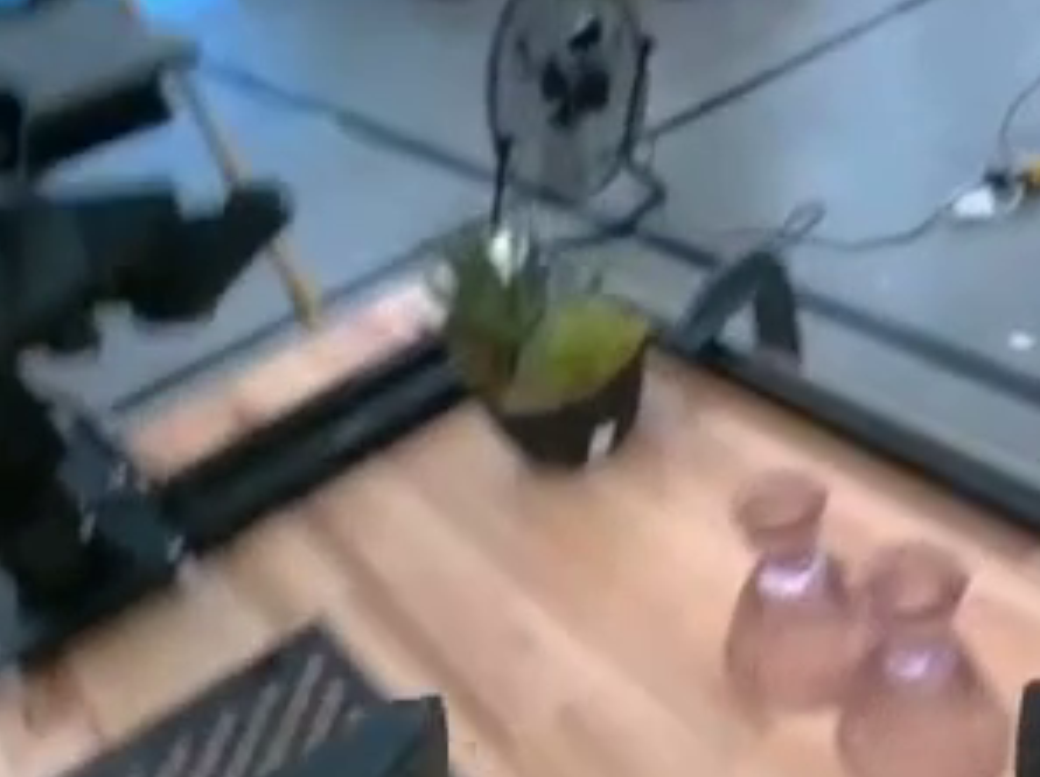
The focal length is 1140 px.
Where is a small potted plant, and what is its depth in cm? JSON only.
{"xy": [548, 341], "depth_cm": 62.1}
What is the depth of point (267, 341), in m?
2.747
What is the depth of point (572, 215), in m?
3.018
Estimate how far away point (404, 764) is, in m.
0.088
